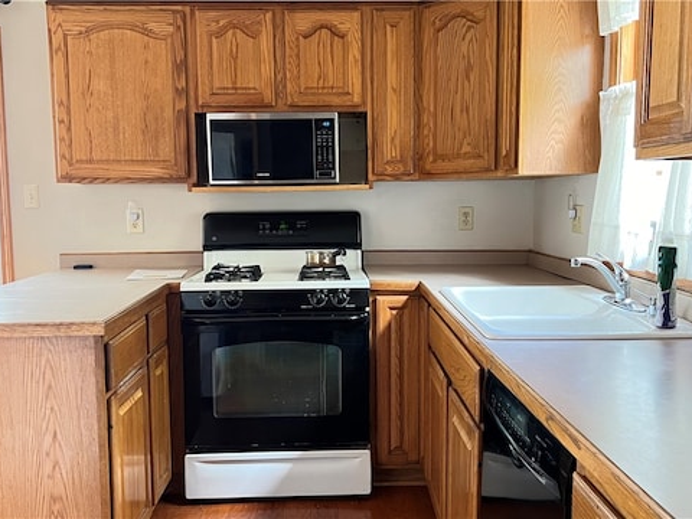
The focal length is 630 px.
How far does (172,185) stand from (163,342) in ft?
2.84

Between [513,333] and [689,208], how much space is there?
617mm

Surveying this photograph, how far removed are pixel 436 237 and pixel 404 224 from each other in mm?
163

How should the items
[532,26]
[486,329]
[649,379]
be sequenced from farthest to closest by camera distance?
[532,26]
[486,329]
[649,379]

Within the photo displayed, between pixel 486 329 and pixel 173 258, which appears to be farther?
pixel 173 258

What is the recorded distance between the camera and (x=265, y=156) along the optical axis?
256cm

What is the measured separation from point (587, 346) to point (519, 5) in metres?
1.35

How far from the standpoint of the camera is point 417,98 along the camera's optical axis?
260 centimetres

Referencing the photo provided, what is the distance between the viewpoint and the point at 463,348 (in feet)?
5.40

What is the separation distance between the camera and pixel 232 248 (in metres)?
2.79

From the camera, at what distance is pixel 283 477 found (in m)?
2.40

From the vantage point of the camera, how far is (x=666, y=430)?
89 cm

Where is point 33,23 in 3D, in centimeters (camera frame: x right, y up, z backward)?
(-139, 105, -277)

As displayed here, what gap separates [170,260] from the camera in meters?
2.91

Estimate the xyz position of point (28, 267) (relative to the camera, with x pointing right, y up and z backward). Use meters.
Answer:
(-1.48, -0.04, -2.89)

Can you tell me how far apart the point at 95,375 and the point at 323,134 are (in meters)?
1.34

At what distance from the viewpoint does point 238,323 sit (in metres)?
2.34

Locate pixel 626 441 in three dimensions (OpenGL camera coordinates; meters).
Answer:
(0.38, -0.25, -0.85)

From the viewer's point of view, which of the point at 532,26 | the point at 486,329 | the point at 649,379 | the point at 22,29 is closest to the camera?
the point at 649,379

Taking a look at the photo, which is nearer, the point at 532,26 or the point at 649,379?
the point at 649,379

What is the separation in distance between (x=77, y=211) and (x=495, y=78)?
193 cm

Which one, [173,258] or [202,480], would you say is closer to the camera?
[202,480]

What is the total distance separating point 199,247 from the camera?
9.59ft
